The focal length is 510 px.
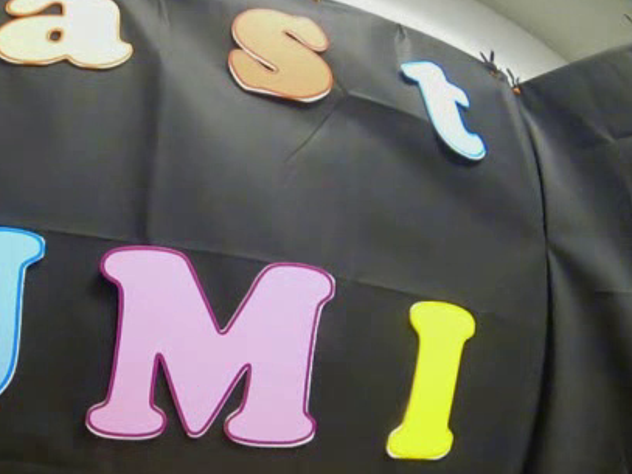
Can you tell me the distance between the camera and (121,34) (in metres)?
0.78

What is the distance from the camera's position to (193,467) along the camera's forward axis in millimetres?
667

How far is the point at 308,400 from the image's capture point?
0.75 m

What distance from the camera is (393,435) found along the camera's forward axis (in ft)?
2.67

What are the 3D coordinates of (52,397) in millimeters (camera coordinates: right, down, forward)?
(-364, 254, 600)

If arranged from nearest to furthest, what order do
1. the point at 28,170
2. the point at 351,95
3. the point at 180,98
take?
the point at 28,170
the point at 180,98
the point at 351,95

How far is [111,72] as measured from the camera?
747mm

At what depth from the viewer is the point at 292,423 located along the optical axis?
73.2cm

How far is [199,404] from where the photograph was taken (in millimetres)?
679

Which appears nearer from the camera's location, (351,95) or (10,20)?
(10,20)

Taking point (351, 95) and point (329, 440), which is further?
point (351, 95)

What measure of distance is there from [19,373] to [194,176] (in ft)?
1.41

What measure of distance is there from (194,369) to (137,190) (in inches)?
12.20

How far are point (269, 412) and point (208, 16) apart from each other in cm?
79.4

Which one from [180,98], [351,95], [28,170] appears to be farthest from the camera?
[351,95]

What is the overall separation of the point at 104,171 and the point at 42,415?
0.42 meters

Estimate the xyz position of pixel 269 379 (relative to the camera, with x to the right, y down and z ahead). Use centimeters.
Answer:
(-6.5, 23.8, 72.8)

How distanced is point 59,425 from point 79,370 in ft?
0.32

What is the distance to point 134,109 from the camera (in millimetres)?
745

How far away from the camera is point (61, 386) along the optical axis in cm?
60.8

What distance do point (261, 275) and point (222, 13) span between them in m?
0.58

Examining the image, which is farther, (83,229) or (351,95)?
(351,95)

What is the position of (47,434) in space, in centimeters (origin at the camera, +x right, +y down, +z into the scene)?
(-37.1, 31.9, 58.8)
